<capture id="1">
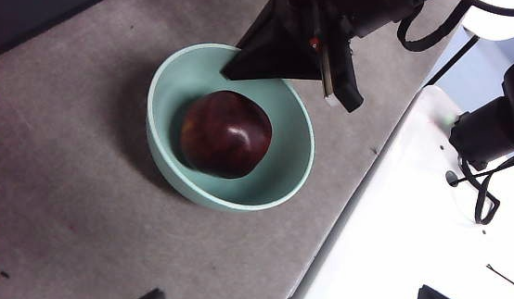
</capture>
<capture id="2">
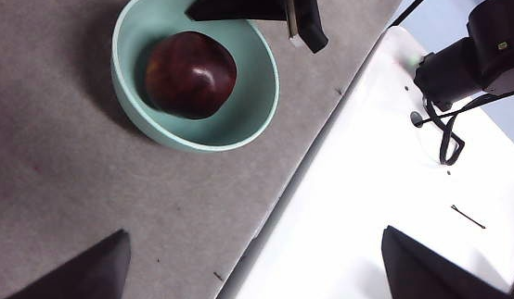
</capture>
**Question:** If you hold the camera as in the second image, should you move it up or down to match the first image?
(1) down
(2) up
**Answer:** (2)

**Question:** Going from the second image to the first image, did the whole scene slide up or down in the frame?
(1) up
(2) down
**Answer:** (2)

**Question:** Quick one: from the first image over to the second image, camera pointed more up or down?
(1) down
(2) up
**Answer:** (1)

